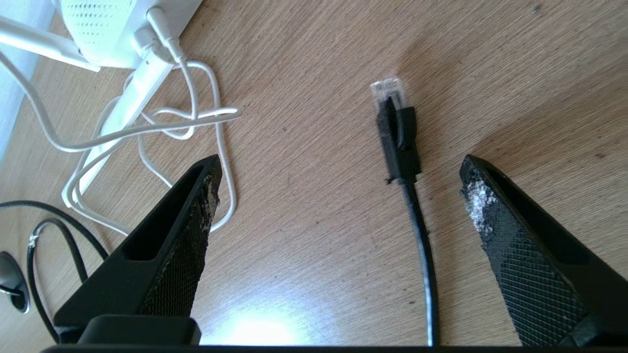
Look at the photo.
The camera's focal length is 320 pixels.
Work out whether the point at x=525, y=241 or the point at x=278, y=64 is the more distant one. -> the point at x=278, y=64
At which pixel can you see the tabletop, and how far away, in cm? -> x=255, y=328, 20.0 centimetres
